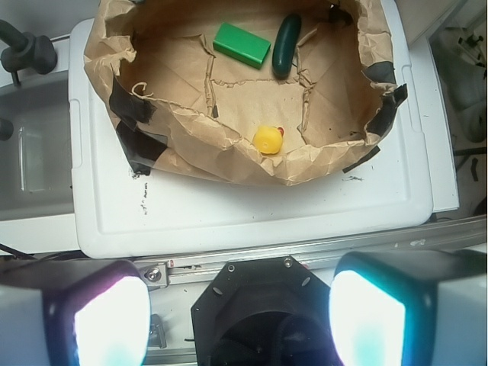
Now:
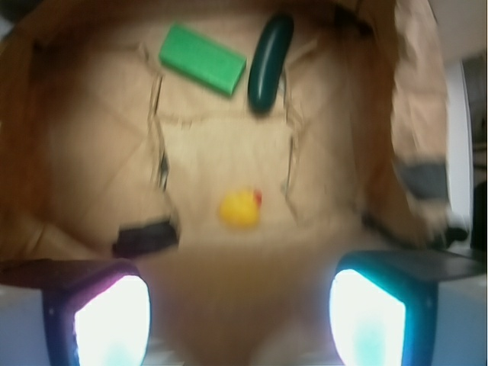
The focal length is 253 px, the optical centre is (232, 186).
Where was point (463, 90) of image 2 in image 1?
[430, 62]
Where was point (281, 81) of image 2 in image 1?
[295, 57]
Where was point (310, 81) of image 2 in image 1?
[314, 57]
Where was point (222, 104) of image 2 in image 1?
[254, 73]
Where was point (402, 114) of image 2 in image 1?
[362, 41]
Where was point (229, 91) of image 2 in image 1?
[259, 63]
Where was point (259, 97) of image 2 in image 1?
[280, 65]
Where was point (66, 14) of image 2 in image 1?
[156, 14]
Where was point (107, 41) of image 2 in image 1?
[178, 35]
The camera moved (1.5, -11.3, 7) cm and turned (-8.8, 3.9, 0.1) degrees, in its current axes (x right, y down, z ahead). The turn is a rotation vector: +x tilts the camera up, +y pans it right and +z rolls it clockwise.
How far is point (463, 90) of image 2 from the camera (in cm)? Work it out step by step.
Match in image 1: (430, 62)
Lens distortion: too large to triangulate
Estimated depth ~ 21.2 cm
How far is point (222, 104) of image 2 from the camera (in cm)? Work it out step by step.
Match in image 1: (254, 73)
Lens distortion: small
Without the rotation = (254, 73) rotated by (8.8, -3.9, -0.1) degrees = (238, 23)
Parallax in y = 23 - 104 = -81 px
Pixels from centre = 23 - 186 = -163 px
Depth = (focal length * move down - pixels from centre * move ahead) / parallax = (253 * (-11.3) - (-163) * 7) / (-81) = (-2858.9 - (-1141)) / (-81) = -1717.9 / (-81) = 21.2 cm
